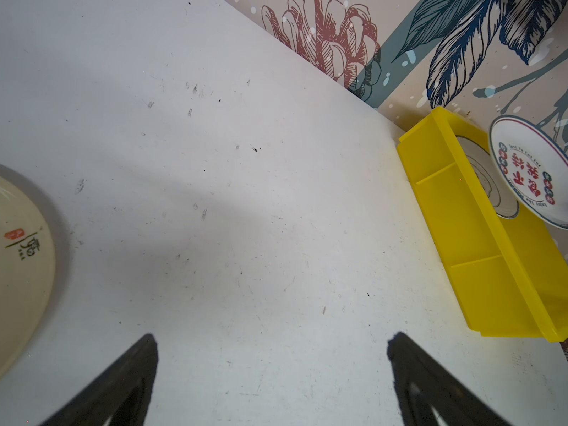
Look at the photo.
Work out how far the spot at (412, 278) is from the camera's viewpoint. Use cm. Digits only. 36.7
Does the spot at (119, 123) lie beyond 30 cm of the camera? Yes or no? no
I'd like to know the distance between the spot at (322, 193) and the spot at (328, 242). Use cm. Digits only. 6.6
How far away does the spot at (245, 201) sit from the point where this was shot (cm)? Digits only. 25.6
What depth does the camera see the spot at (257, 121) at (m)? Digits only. 0.316
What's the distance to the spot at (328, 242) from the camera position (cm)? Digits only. 30.2
